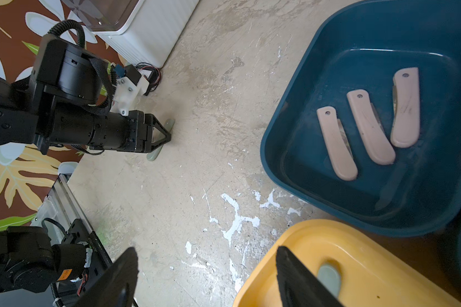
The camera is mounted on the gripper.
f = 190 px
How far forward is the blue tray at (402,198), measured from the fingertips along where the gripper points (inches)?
3.8
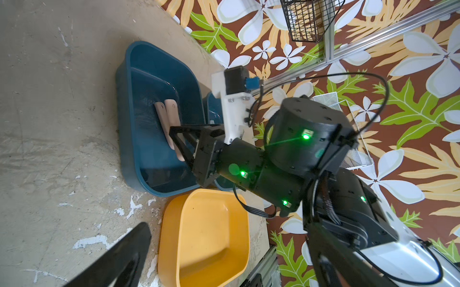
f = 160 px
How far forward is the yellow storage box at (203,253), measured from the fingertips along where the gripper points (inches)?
6.1
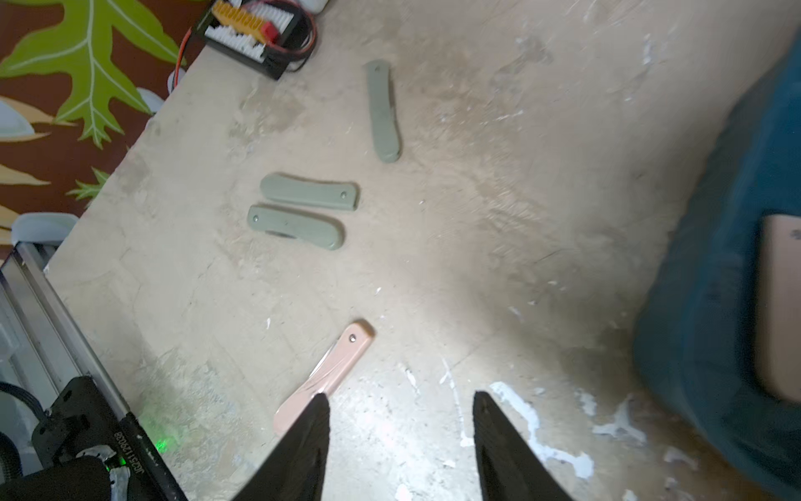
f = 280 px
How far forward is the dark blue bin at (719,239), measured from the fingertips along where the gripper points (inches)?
2.3
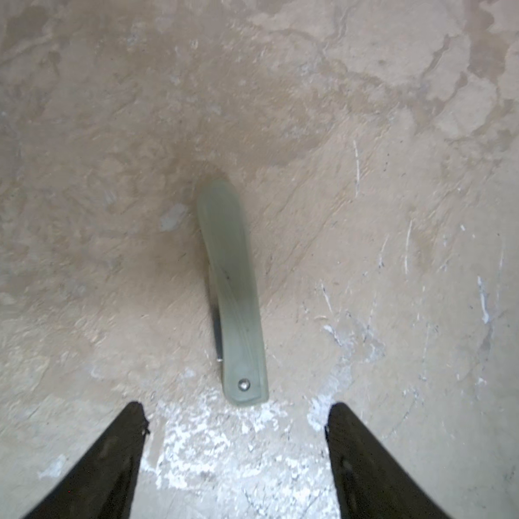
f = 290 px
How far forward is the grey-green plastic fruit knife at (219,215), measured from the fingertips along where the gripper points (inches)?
2.8
